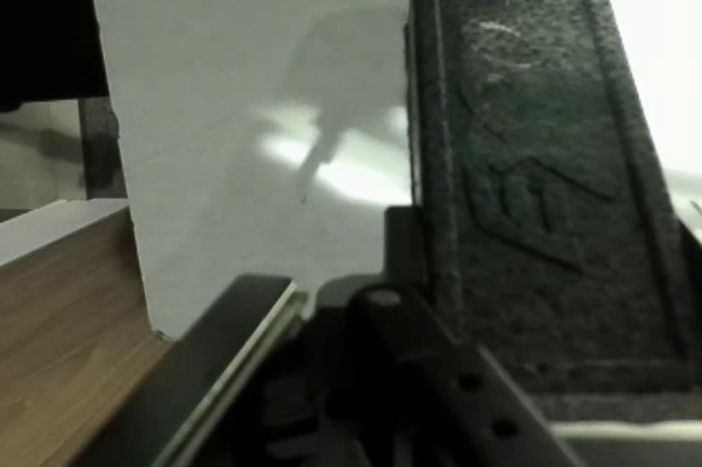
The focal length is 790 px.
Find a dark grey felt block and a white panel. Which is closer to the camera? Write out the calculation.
Dark grey felt block: at (540, 97), depth ≈ 17.2 cm
White panel: at (215, 108), depth ≈ 28.2 cm
Depths: 17.2 < 28.2
Answer: dark grey felt block
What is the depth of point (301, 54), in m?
0.27
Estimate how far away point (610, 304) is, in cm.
14.1
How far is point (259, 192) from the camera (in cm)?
28.5
